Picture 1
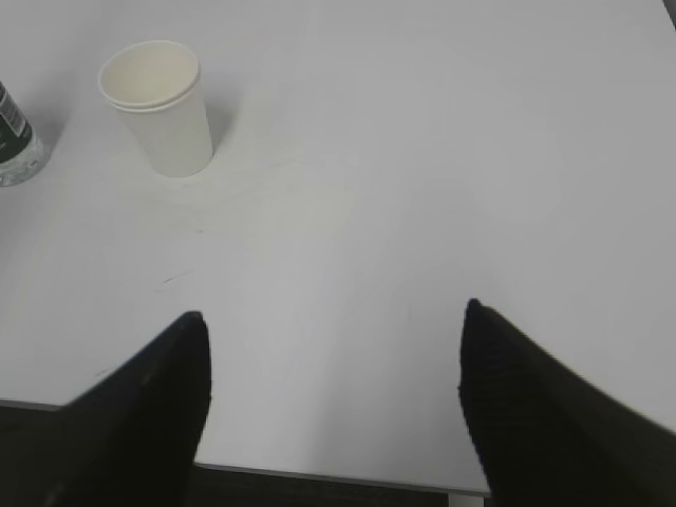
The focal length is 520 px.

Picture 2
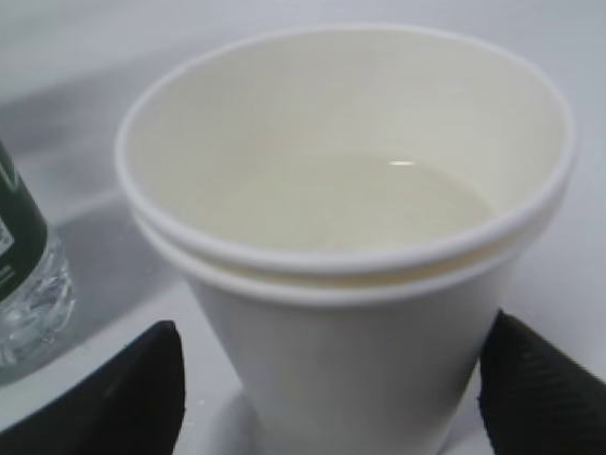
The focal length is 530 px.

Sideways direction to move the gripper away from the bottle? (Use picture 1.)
right
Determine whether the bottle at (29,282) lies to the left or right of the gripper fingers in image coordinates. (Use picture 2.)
left
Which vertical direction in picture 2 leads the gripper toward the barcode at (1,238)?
up
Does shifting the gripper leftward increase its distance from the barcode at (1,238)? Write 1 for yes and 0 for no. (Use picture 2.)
0
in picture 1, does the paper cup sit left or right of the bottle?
right
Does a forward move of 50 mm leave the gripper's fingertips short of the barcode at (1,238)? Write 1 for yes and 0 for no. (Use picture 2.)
0
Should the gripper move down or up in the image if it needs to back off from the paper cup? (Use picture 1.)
down
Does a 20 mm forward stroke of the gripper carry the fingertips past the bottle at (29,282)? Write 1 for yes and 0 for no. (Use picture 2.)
0
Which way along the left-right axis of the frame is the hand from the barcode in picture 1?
right
